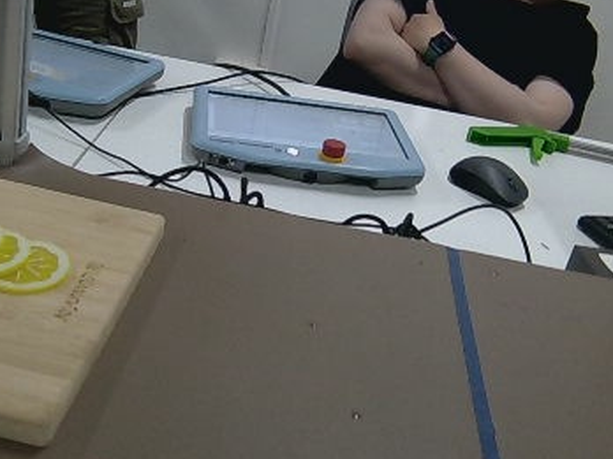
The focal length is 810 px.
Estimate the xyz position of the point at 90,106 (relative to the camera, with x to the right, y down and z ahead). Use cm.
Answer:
(-27.7, -15.9, 102.7)

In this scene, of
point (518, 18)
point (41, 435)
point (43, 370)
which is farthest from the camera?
point (518, 18)

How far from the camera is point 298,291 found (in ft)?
1.944

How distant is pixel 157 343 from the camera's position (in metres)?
0.504

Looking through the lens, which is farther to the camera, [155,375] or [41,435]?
[155,375]

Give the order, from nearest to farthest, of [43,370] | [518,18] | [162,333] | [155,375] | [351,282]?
[43,370] < [155,375] < [162,333] < [351,282] < [518,18]

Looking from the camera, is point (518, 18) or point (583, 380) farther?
point (518, 18)

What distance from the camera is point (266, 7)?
8.157 ft

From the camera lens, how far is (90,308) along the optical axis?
0.492m

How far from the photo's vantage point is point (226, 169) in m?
0.977

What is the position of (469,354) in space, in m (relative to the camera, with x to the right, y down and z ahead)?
(0.110, 0.085, 0.566)

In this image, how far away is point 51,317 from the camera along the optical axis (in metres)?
0.477

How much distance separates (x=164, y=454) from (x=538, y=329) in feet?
1.009

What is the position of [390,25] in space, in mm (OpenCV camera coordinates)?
(152, -374, 1485)

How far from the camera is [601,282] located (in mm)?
698

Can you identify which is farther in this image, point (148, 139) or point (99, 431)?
point (148, 139)

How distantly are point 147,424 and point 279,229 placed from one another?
0.838 ft

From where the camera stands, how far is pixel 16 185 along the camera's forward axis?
0.604m

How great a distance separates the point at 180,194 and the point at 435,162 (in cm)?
53.7

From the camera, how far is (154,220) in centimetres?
60.0

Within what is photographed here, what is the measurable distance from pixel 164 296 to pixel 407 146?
1.987ft

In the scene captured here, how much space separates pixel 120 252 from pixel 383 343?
18.9cm

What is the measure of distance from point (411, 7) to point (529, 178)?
1.783 ft
